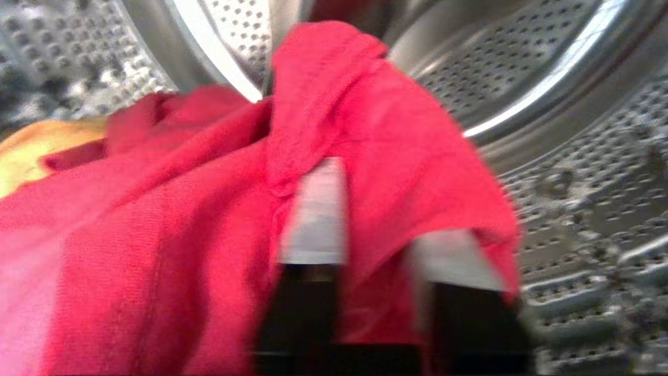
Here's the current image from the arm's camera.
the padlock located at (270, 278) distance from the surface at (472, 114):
not in this picture
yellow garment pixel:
(18, 155)
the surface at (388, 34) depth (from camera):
40.3cm
